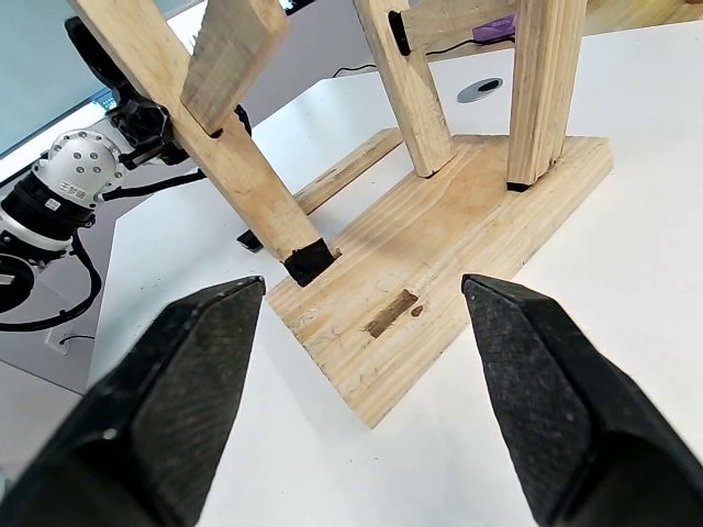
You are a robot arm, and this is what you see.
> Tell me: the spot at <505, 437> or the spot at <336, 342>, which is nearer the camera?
The spot at <505, 437>.
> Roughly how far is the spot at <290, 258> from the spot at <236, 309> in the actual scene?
17.8 cm.
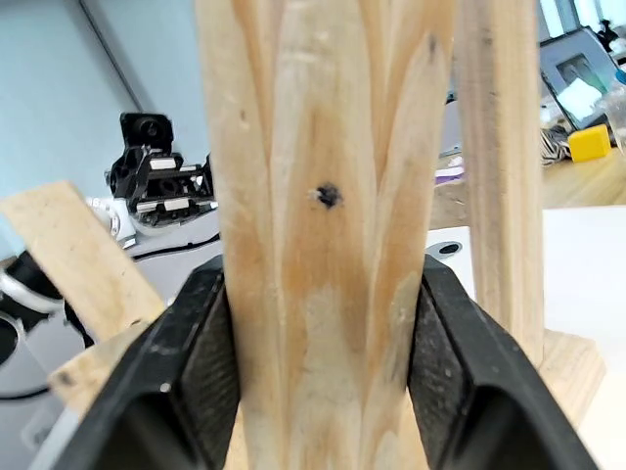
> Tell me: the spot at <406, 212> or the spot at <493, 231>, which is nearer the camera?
The spot at <406, 212>.
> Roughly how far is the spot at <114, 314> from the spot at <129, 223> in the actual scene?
11.6 cm.
